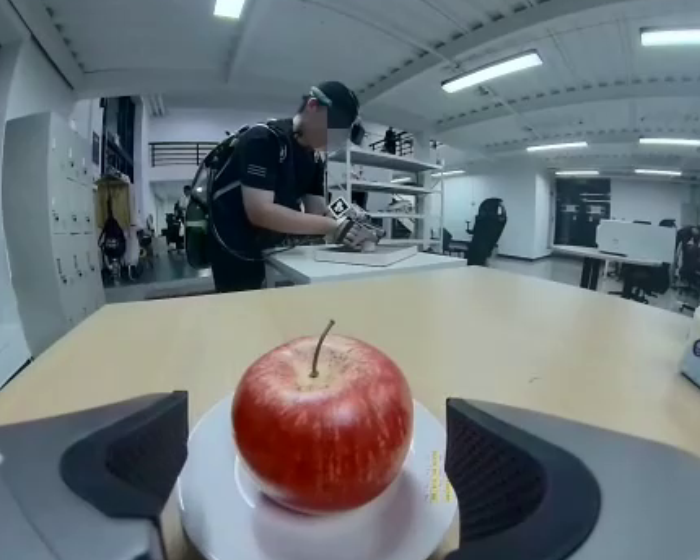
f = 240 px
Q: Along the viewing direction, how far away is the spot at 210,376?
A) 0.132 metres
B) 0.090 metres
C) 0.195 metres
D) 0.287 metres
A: C
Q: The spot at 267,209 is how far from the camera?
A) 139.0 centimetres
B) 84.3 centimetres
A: B
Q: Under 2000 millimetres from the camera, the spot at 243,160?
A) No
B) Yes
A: B
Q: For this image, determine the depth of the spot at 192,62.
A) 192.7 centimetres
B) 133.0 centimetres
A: A
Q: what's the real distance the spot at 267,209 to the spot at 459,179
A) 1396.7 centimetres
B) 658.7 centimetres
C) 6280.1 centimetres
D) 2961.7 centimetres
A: B
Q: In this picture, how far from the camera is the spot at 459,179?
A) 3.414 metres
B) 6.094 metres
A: B
